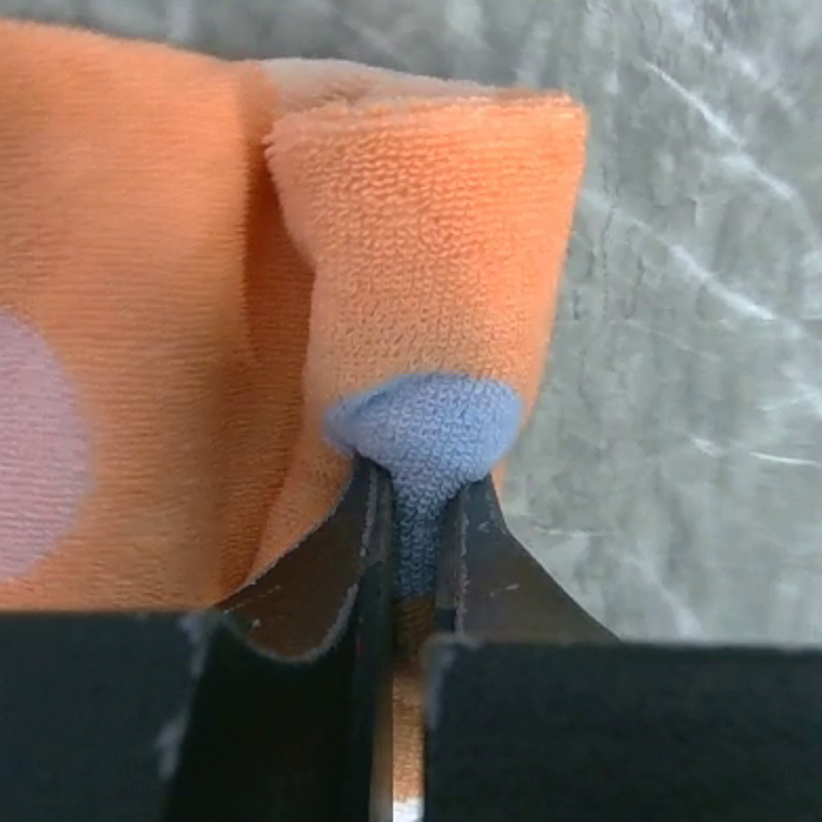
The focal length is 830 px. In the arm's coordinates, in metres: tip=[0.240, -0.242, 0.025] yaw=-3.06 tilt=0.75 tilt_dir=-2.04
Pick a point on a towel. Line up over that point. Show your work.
Towel: at (125, 284)
Spot straight below the gripper: (393, 442)
Offset right in the picture ≈ -0.048 m
Offset up in the picture ≈ 0.036 m
Picture right, in the arm's axes = (cos(yaw), sin(yaw)) = (cos(-3.06), sin(-3.06)) = (-0.997, -0.082)
Picture up, in the arm's axes = (-sin(yaw), cos(yaw)) = (0.082, -0.997)
Move = offset right × picture right + offset up × picture up = -0.048 × (-0.997, -0.082) + 0.036 × (0.082, -0.997) = (0.051, -0.032) m
Goal = tip + move = (0.240, -0.242) + (0.051, -0.032) = (0.291, -0.274) m
Length of the move = √(0.051² + (-0.032)²) = 0.060 m
Lined up before the move (within 0.02 m)? 0.060 ≥ 0.02, so no
